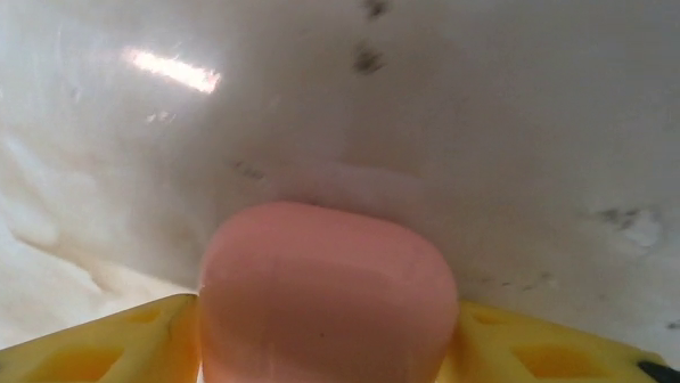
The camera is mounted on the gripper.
Relative to where the gripper currently aims, the coral-red charging case at (328, 307) lies 0.1 centimeters right and 1.5 centimeters up.
